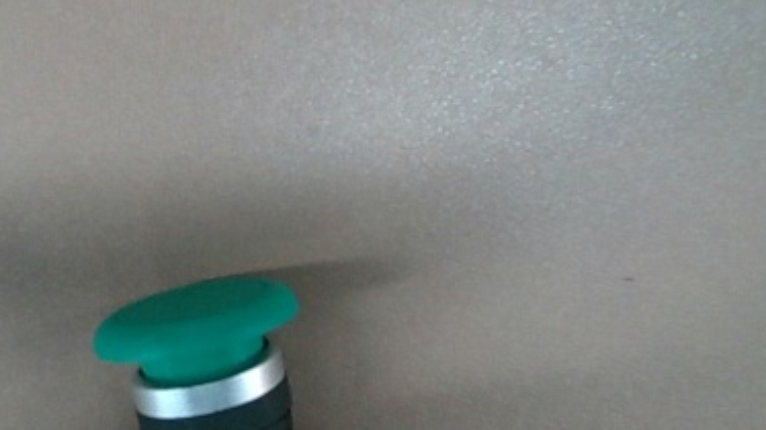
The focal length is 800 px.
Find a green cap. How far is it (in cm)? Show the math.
Position in the image: (189, 334)
Edge pixels: (97, 353), (296, 313)
Size in pixels = sqrt((296 - 97)^2 + (353 - 313)^2) = 203 px
Physical size: about 3.7 cm
Distance = focal length * physical size / size in pixels = 800 * 3.7 / 203 = 14.6 cm
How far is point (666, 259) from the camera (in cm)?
16.2
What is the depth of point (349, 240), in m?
0.165
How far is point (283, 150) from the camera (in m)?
0.164
